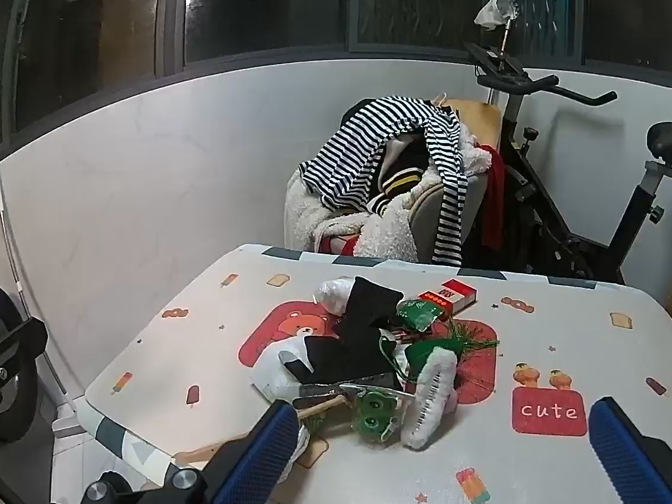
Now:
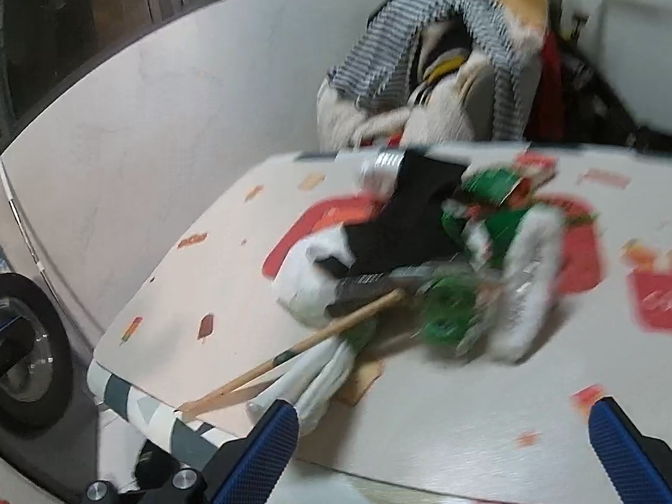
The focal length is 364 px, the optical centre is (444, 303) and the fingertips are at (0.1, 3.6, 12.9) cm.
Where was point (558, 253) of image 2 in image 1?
[453, 379]
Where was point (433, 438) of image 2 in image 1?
[360, 493]
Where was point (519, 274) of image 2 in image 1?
[424, 392]
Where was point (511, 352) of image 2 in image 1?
[415, 443]
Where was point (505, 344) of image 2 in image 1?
[411, 437]
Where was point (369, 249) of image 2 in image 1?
[324, 358]
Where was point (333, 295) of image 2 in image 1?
[297, 393]
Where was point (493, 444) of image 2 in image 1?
[400, 499]
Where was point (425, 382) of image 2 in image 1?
[357, 457]
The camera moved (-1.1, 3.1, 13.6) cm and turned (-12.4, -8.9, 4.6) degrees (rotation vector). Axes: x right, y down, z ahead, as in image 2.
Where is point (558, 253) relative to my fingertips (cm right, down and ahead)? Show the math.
In image 1: (453, 379)
Lens distortion: too large to triangulate
Depth ≈ 25.8 cm
Right of the camera ≈ 8.4 cm
Down from the camera ≈ -3.7 cm
From the fingertips = (right, down, depth) - fingertips = (8.4, -3.7, 25.8) - (0.1, 3.6, 12.9) = (8.3, -7.3, 12.9) cm
Is that point where the fingertips would close? no
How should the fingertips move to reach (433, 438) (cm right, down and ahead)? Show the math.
In image 1: (360, 493)
Lens distortion: too large to triangulate
Depth ≈ 23.1 cm
Right of the camera ≈ -0.8 cm
Down from the camera ≈ 9.0 cm
From the fingertips = (right, down, depth) - fingertips = (-0.8, 9.0, 23.1) - (0.1, 3.6, 12.9) = (-0.9, 5.4, 10.2) cm
Is that point where the fingertips would close? no
